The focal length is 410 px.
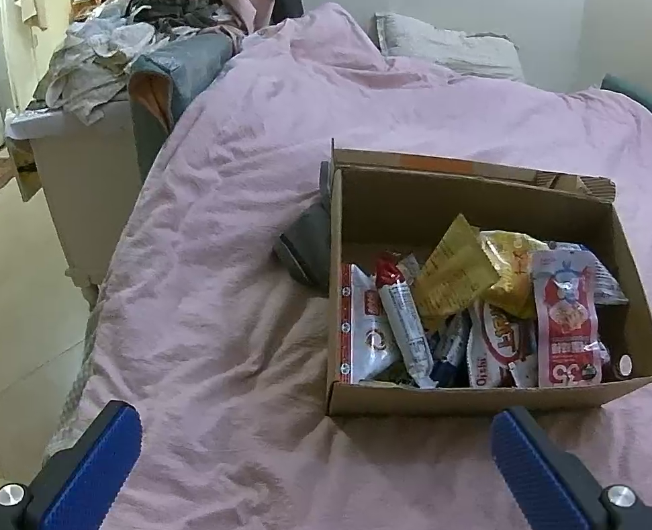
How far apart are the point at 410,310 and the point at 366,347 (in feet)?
0.13

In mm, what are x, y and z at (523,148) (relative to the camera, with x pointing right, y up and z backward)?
(406, 243, -763)

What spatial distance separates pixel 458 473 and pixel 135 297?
0.33 meters

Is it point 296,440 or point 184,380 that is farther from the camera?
point 184,380

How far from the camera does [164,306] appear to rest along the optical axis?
380 mm

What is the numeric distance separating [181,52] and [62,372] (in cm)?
79.4

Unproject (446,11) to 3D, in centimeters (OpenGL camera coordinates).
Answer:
(51.0, 106.8, -145.5)

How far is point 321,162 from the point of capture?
59.1 centimetres

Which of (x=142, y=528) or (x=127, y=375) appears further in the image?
(x=127, y=375)

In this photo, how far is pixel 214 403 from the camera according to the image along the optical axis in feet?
0.98

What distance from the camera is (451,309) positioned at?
0.938 ft

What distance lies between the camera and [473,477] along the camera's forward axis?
266 mm

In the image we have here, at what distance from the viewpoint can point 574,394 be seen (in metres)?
0.25

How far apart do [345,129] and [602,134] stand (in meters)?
0.77

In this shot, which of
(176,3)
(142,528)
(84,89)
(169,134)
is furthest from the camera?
(176,3)

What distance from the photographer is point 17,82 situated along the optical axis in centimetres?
207.3

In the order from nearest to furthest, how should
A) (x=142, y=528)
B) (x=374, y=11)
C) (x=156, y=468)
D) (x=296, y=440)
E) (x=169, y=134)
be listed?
1. (x=142, y=528)
2. (x=156, y=468)
3. (x=296, y=440)
4. (x=169, y=134)
5. (x=374, y=11)

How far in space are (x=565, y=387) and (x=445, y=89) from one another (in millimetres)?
981

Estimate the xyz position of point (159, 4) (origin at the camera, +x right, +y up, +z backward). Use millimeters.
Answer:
(-382, 619, -776)

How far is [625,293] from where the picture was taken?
0.31 meters

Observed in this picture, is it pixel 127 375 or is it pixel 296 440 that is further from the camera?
pixel 127 375

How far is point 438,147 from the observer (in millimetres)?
736

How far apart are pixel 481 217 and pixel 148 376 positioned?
1.099 ft
